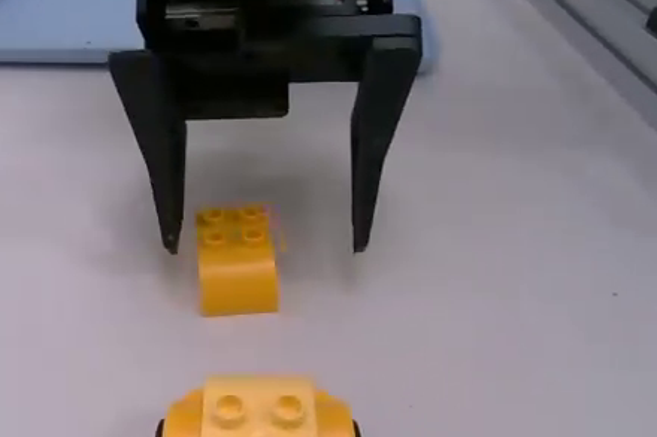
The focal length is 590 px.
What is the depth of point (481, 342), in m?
0.235
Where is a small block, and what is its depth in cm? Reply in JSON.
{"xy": [238, 285], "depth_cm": 23.9}
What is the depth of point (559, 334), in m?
0.238
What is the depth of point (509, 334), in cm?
23.8
